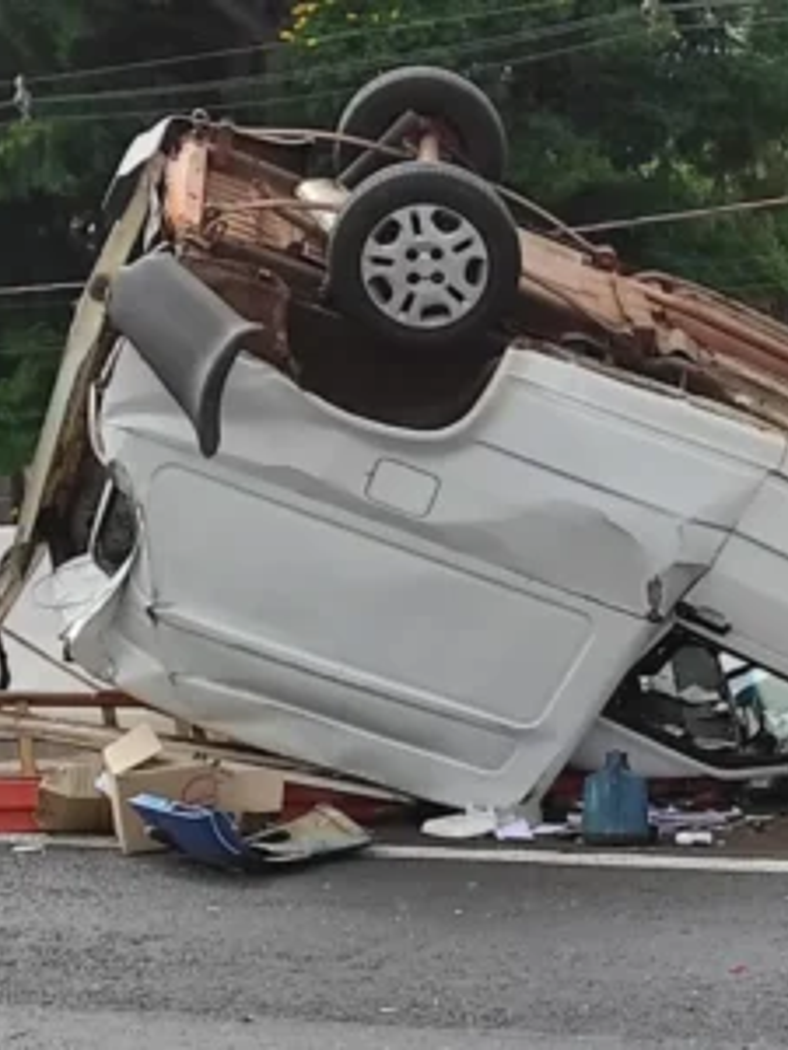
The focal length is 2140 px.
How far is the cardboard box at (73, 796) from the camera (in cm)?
716.8
